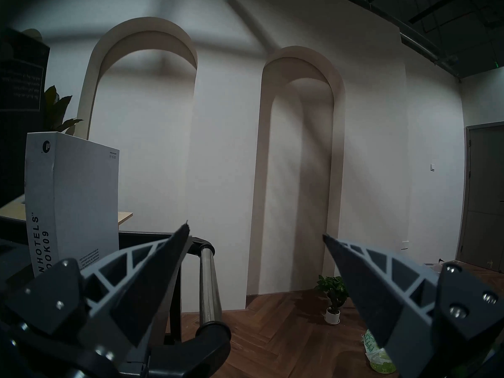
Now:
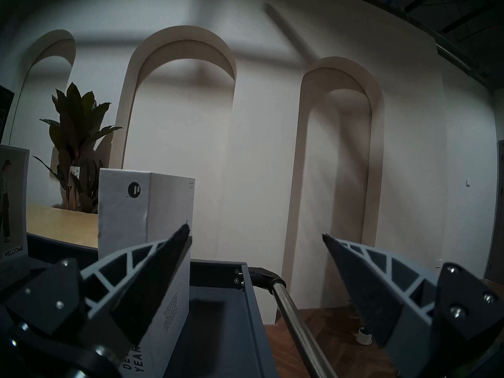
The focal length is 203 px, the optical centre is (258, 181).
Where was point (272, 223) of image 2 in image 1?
[237, 211]
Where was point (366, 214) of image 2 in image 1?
[330, 199]
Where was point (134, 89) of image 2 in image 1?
[96, 81]
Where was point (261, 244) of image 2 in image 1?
[227, 231]
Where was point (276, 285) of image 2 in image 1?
[204, 251]
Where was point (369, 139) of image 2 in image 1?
[331, 127]
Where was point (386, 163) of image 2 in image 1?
[347, 149]
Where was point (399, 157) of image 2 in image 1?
[360, 144]
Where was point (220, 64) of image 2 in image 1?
[182, 54]
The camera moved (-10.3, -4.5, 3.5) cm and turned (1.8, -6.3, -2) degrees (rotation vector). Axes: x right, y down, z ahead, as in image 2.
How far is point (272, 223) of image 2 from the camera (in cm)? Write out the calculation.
In image 1: (237, 211)
Lens distortion: small
Corrected for the turn = (237, 211) rotated by (-1.8, 6.3, 2) degrees = (258, 217)
Disparity in x = 258 - 272 = -14 px
Pixels from centre = 258 - 258 = 0 px
Depth = (focal length * move right - pixels from centre * move ahead) / disparity = (203 * (-10.3) - 0 * 3.5) / (-14) = (-2090.9 - 0) / (-14) = -2090.9 / (-14) = 149.3 cm
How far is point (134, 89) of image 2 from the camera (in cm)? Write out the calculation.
In image 1: (96, 81)
Lens distortion: too large to triangulate
Estimated depth ≈ 150.8 cm
